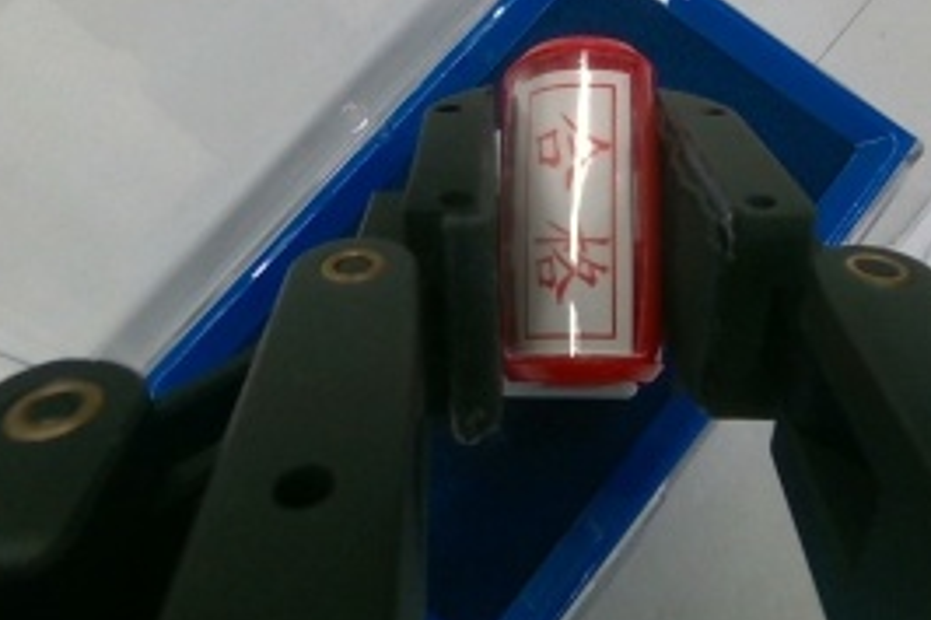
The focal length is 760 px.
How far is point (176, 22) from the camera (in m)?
0.170
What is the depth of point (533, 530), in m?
0.131
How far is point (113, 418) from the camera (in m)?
0.061
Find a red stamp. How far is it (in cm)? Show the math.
Position in the image: (579, 218)
Endpoints: (579, 36), (579, 390)
Apparent size = 390 - 36 = 354 px
True size ≈ 4.8 cm
Distance from the camera = focal length × true size / apparent size = 760 × 4.8 / 354 = 10.3 cm
